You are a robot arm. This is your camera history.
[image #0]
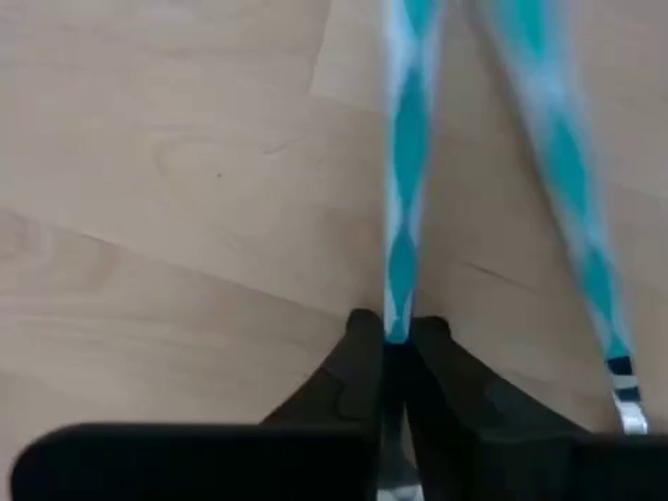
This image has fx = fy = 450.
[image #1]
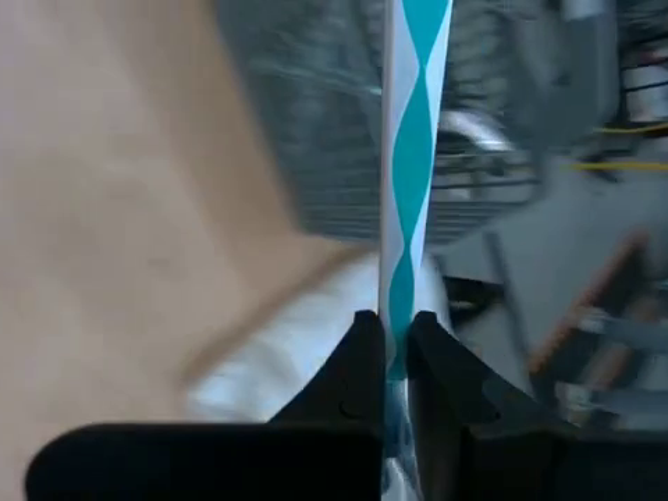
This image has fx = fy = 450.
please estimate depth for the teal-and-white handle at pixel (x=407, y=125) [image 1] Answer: 8.1 cm.
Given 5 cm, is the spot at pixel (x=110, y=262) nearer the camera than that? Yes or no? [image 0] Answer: No.
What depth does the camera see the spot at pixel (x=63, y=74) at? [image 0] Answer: 10.1 cm.
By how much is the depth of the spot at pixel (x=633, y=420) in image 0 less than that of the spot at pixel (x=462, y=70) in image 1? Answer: 16.9 cm.
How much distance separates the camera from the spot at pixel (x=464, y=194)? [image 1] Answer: 27.0 cm.
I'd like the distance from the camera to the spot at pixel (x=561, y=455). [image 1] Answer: 3.8 cm.
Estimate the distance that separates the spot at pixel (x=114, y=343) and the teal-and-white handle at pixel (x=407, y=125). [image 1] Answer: 26.2 cm.
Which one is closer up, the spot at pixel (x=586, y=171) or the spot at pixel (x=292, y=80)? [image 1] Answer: The spot at pixel (x=292, y=80).
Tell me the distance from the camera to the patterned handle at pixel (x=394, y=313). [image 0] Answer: 10.1 cm.
